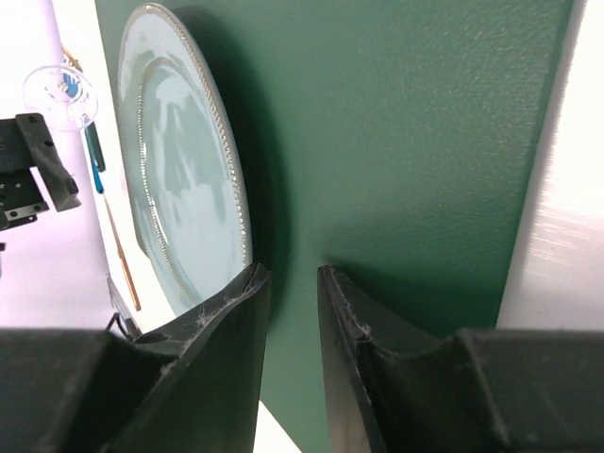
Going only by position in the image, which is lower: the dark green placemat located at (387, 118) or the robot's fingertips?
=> The robot's fingertips
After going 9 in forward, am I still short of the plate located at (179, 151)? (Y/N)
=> N
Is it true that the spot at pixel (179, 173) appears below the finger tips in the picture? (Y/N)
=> N
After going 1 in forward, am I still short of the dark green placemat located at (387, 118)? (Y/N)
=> N
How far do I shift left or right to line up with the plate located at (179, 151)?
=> 77 mm left
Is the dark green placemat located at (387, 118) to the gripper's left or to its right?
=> Right
